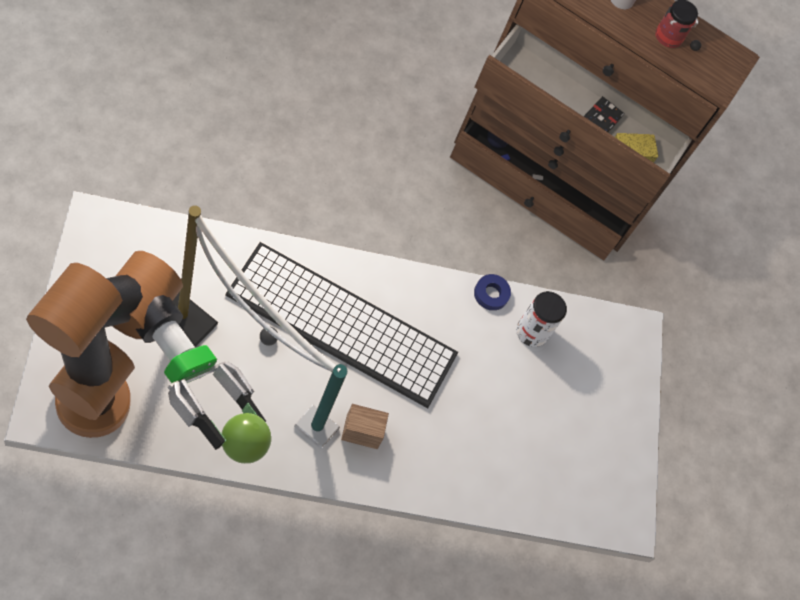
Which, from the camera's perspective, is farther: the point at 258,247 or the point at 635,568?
the point at 635,568

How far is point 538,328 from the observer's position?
95.93 inches

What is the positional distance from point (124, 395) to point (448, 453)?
594mm

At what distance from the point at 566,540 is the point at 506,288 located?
0.50 m

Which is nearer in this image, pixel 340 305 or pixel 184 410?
pixel 184 410

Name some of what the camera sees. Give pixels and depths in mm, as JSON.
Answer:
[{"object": "can", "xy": [541, 319], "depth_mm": 2407}]

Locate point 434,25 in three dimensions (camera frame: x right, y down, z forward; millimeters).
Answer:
(103, -823, 3890)

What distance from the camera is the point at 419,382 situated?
241.5 cm

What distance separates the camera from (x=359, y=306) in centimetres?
245.7

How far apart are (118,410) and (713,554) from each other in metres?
1.75

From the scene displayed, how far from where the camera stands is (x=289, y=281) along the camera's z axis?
8.049 ft

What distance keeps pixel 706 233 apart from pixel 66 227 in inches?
79.59

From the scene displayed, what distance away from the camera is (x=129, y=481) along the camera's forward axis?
312.2cm

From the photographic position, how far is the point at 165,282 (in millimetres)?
2074

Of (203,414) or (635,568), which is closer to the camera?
(203,414)

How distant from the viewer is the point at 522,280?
3576mm

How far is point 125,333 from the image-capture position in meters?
2.11

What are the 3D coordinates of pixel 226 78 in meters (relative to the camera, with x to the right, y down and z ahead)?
(-0.490, -0.625, 3.664)
